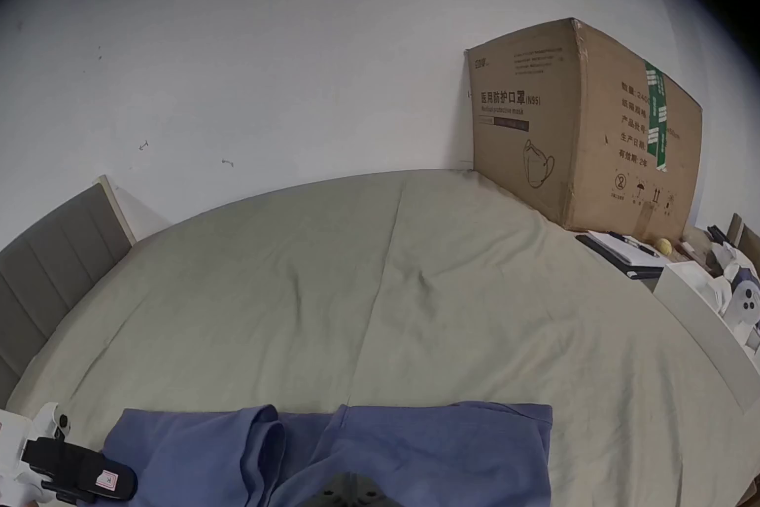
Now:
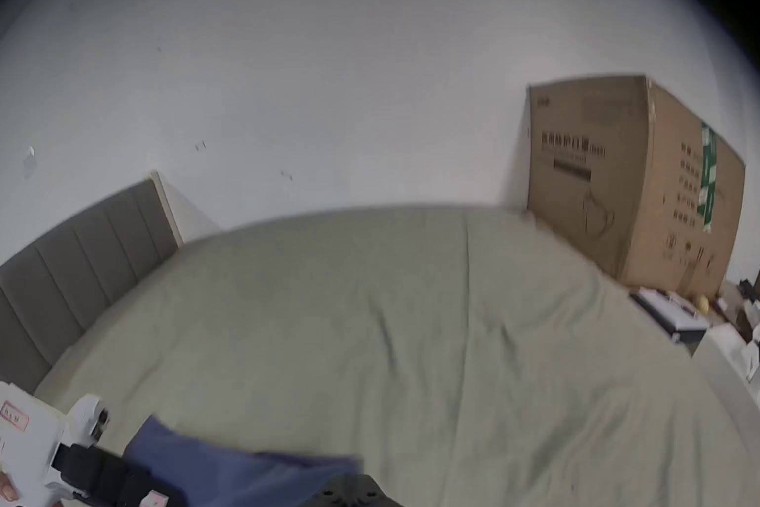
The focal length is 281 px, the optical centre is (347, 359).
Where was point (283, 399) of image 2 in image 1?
[198, 364]
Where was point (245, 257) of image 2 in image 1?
[187, 245]
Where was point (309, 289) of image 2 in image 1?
[237, 264]
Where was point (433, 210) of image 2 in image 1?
[372, 179]
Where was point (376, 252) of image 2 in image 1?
[305, 223]
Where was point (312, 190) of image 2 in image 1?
[253, 174]
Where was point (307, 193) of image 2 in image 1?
[249, 178]
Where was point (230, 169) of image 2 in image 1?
[174, 164]
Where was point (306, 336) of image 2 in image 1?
[226, 306]
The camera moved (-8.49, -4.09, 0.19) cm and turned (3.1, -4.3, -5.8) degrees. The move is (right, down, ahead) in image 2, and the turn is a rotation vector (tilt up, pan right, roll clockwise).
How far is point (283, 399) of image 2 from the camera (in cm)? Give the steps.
Same point in image 1: (198, 364)
Lens distortion: too large to triangulate
Depth by eye ≈ 32.8 cm
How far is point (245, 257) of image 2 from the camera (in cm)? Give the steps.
Same point in image 1: (187, 245)
Lens distortion: too large to triangulate
Depth by eye ≈ 73.0 cm
